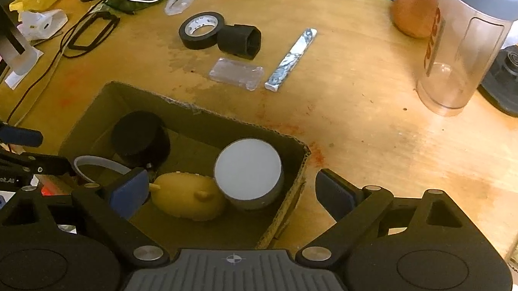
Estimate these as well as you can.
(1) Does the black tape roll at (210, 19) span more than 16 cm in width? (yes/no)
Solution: no
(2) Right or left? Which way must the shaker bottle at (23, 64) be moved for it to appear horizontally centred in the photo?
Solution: right
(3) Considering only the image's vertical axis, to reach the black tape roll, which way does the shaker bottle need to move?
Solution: up
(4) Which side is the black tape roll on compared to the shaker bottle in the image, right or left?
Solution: right
